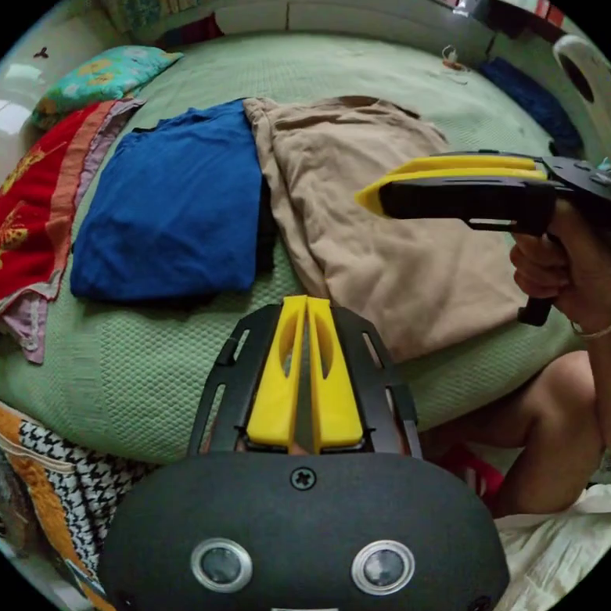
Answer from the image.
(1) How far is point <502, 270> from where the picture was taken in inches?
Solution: 10.8
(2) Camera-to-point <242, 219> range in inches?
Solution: 10.0
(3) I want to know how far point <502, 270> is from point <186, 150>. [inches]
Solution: 22.0
